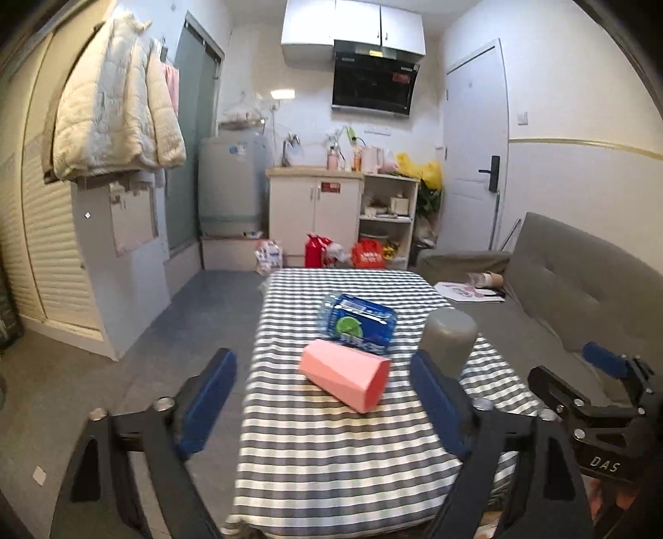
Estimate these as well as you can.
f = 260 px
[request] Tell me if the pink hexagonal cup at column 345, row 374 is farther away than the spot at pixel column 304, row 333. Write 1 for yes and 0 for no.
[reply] 0
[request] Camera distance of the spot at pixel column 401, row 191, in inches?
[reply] 83.8
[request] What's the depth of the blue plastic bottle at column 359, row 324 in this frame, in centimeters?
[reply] 35.2
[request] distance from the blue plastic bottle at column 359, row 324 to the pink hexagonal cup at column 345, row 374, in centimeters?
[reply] 10.7
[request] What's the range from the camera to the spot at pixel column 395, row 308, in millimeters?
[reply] 497
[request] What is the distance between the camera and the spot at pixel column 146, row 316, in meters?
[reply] 1.169
